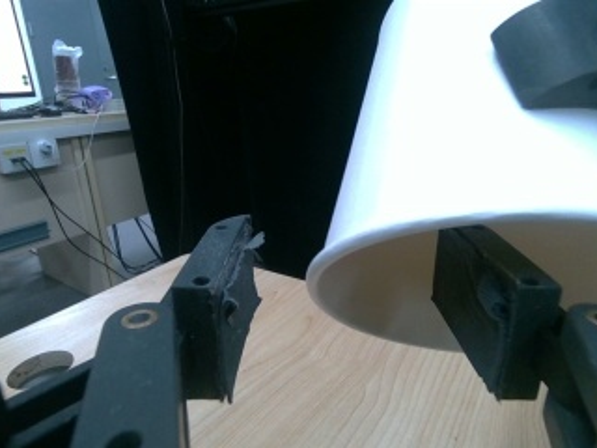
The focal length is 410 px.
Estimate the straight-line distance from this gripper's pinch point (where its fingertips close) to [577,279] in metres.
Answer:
0.092

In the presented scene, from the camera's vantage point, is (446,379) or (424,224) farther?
(446,379)

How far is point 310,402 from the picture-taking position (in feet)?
0.988

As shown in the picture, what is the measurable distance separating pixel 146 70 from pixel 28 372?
112.6 centimetres

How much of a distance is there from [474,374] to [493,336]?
28.5 centimetres

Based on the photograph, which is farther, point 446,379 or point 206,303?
point 446,379

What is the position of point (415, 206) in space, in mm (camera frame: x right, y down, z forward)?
(23, -3, 79)

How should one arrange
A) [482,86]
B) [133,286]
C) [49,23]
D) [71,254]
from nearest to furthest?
1. [482,86]
2. [133,286]
3. [71,254]
4. [49,23]

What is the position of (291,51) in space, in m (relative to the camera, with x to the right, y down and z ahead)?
(-0.019, -0.511, 1.197)

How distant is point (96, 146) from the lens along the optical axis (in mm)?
1451

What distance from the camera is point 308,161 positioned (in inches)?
51.07

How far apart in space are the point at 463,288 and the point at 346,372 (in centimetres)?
26.4

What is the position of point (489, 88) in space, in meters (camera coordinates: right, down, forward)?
(0.041, -0.029, 0.086)

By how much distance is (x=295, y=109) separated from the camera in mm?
1257

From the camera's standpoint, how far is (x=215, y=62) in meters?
1.327

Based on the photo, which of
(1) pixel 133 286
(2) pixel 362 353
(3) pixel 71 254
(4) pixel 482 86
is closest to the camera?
(4) pixel 482 86

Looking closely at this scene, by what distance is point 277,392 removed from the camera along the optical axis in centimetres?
31.1

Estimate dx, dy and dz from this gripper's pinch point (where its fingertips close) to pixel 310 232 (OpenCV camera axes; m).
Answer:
(0.031, 0.021, 1.279)

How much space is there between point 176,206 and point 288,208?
1.298 ft

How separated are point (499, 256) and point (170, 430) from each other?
0.066 m

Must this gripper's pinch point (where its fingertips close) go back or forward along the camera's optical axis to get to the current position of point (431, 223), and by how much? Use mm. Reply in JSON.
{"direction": "back", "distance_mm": 46}

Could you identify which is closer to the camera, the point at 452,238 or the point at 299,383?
the point at 452,238

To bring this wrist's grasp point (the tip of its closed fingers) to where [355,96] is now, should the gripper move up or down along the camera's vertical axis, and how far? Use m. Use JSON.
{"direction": "up", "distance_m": 0.364}

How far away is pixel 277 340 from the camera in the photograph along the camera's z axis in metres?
0.377

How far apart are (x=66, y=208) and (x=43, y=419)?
5.117ft

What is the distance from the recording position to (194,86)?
132.0 centimetres

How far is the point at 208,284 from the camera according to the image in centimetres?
7.4
